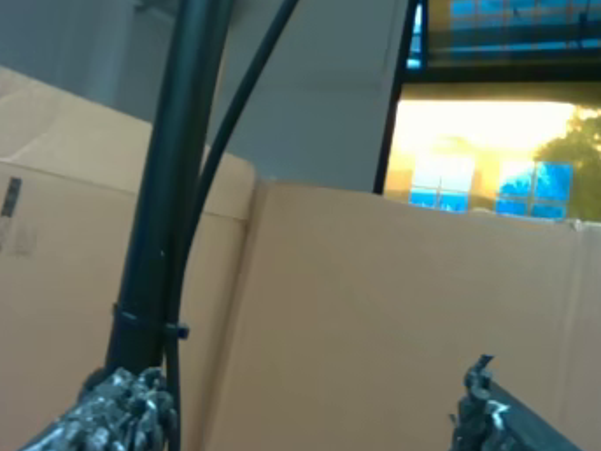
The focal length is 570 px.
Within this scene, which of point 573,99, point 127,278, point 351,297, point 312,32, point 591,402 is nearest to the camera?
point 127,278

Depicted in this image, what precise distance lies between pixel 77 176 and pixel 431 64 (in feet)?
9.137

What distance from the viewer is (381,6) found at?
344.6 centimetres

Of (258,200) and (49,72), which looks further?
(49,72)

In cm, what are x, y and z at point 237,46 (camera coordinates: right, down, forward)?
(-46.8, -133.3, 417.6)

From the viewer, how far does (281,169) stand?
3892mm

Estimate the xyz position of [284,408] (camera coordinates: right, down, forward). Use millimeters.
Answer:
(-32, 371, 1184)

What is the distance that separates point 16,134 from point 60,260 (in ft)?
0.792

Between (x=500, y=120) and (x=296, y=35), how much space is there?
5.058ft

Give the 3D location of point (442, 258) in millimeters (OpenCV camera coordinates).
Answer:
(258, 59, 1033)

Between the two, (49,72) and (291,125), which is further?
(49,72)

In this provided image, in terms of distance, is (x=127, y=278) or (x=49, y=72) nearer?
(x=127, y=278)

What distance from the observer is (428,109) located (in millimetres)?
3394

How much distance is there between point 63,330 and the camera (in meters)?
1.076

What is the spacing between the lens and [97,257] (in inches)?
43.61

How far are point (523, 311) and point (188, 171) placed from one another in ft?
2.781

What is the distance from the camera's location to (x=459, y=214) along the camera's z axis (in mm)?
1027

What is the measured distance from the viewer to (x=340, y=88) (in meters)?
3.595

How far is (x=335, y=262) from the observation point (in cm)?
119.1

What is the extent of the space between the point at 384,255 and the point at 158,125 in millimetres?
953

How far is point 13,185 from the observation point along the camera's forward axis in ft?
3.167

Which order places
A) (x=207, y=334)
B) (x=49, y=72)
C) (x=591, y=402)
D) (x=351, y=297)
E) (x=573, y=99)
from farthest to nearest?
(x=49, y=72) → (x=573, y=99) → (x=207, y=334) → (x=351, y=297) → (x=591, y=402)

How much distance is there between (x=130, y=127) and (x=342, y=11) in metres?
2.851
